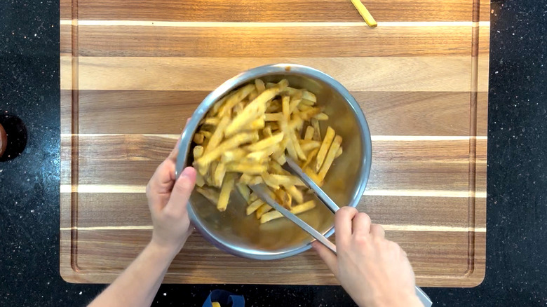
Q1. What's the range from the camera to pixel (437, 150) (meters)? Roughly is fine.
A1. 0.84

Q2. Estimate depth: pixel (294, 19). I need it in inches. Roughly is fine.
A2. 33

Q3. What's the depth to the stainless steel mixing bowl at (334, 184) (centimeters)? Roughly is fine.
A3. 80

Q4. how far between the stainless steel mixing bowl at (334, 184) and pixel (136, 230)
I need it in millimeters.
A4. 293

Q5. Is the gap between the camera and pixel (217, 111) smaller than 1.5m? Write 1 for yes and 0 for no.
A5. 1

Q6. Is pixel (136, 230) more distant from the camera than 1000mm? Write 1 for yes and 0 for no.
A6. 0

